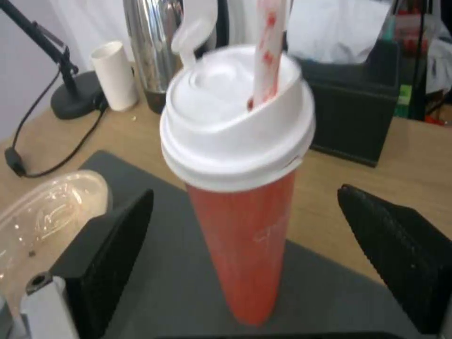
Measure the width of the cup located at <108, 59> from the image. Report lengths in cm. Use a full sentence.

The span of the cup located at <108, 59> from edge to edge is 6.8 centimetres.

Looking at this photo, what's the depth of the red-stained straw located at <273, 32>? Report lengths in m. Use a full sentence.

From where the picture was taken, the red-stained straw located at <273, 32> is about 0.085 metres away.

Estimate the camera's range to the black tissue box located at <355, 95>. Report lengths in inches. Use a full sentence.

The z-distance from the camera to the black tissue box located at <355, 95> is 11.7 inches.

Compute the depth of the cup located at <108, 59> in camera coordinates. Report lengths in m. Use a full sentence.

The cup located at <108, 59> sits 0.457 metres from the camera.

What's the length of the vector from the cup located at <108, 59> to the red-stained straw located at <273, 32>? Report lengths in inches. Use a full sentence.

The real-world distance between the cup located at <108, 59> and the red-stained straw located at <273, 32> is approximately 18.5 inches.

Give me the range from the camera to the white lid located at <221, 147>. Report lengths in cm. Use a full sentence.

The z-distance from the camera to the white lid located at <221, 147> is 10.7 centimetres.

